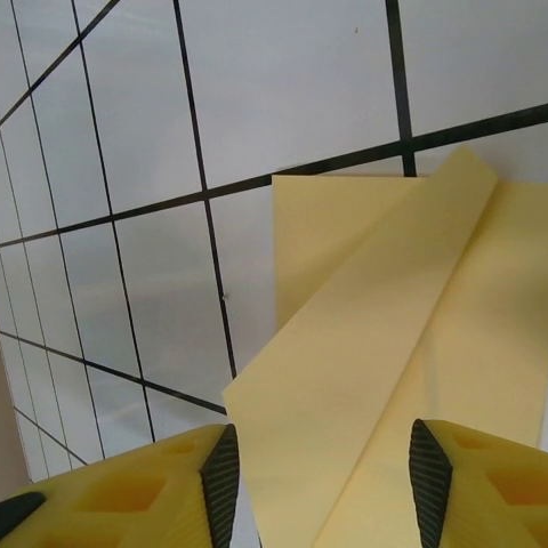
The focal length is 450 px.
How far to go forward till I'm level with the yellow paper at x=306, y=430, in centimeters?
About 5 centimeters along the axis.
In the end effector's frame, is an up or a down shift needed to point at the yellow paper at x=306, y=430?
Shift down.
